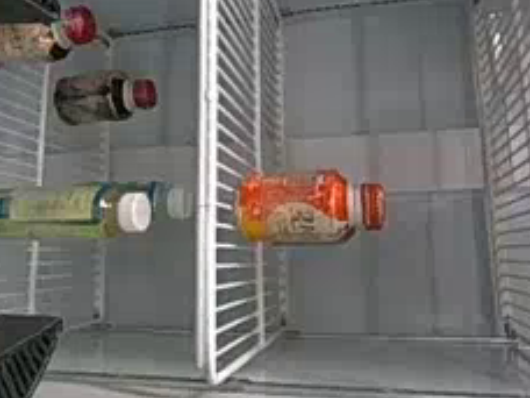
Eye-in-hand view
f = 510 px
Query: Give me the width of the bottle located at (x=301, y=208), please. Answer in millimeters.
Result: Roughly 62 millimeters.
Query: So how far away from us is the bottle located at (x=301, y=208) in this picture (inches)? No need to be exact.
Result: Close to 17 inches.
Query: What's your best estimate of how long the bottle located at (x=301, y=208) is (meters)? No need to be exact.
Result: I make the bottle located at (x=301, y=208) about 0.13 meters.
